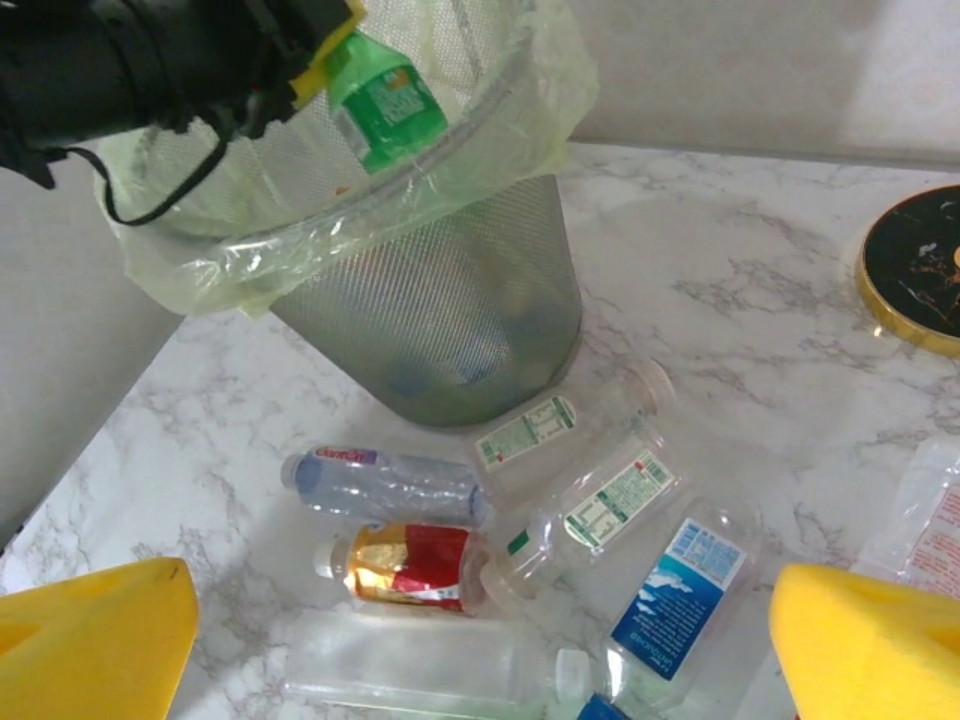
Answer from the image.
In the image, to move the white cap @ column 575, row 668 to the green bottle @ column 387, row 116, is the direction down or up? Up
Gripper fingertips to the blue-and-white label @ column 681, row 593, straight line: at most 20 centimeters? No
Would 20 centimeters of travel straight ahead put the fingertips short of the green bottle @ column 387, row 116? Yes
